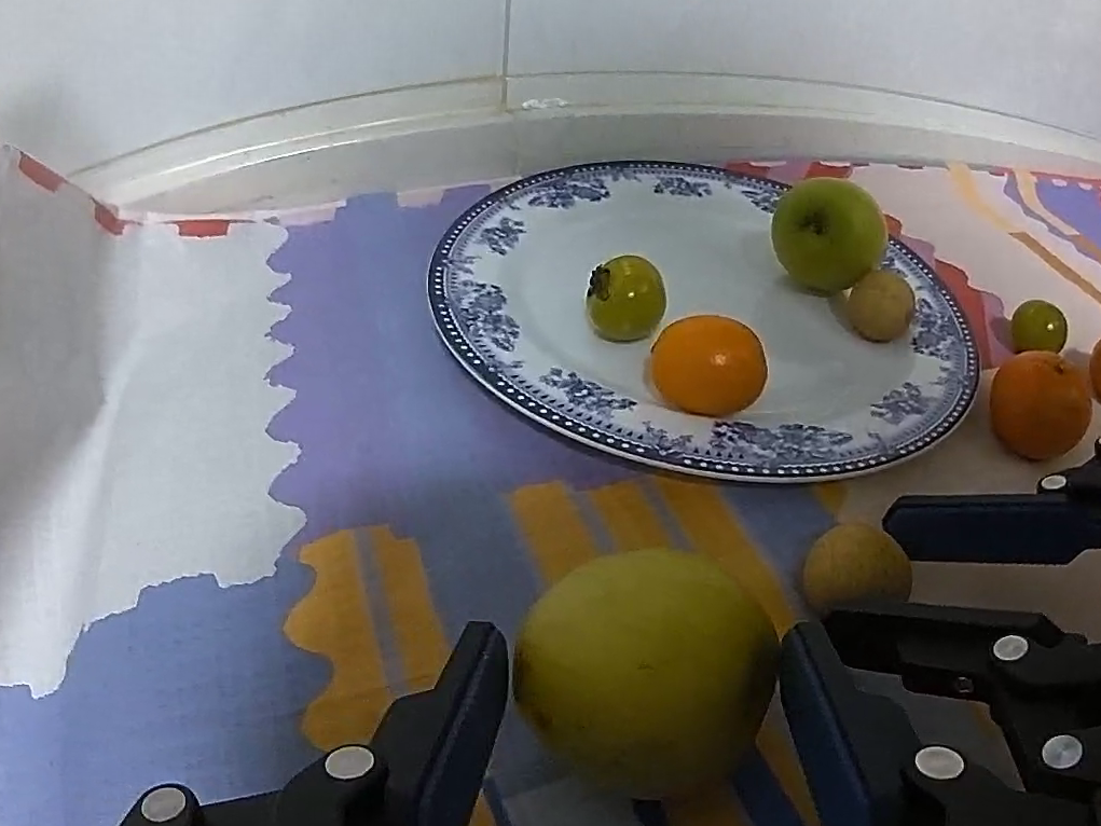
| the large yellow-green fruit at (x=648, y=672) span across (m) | 0.045 |
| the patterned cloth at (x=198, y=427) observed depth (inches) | 7.2 |
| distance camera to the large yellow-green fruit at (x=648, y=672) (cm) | 10.2 |
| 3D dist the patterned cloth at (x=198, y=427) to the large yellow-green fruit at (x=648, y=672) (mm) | 173 |
